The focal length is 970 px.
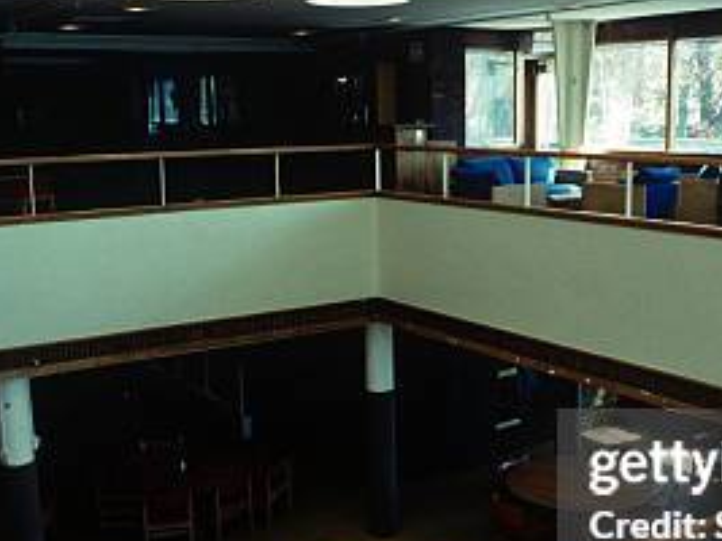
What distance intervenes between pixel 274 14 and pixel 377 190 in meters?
3.64

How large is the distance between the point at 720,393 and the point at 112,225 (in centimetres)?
518

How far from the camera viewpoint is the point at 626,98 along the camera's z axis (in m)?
14.6

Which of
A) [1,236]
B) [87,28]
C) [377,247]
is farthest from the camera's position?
[87,28]

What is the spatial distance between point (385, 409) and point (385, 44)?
6.69 m

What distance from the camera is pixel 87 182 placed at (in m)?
13.8

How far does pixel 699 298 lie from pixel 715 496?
4.05 metres

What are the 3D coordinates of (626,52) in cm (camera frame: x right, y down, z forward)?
(398, -325, 1448)

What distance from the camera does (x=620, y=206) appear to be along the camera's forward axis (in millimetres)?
7602

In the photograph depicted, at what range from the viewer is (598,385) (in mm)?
7409

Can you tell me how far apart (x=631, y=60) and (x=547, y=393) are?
510 cm

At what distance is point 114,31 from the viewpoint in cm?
1428

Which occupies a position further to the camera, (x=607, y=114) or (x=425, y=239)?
(x=607, y=114)

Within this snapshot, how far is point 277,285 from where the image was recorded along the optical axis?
933cm

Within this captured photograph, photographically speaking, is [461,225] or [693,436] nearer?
[461,225]

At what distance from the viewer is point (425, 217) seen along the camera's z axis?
358 inches

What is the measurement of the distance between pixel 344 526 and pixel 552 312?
4.76 meters

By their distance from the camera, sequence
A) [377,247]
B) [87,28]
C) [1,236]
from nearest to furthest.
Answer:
[1,236]
[377,247]
[87,28]

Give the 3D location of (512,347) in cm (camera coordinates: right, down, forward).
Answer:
(131, 67, 828)

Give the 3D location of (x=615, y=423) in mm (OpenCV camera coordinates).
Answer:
(3090, 1855, 11589)

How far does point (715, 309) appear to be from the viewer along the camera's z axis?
6457mm

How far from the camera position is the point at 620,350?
23.7 ft

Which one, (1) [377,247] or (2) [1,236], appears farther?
(1) [377,247]
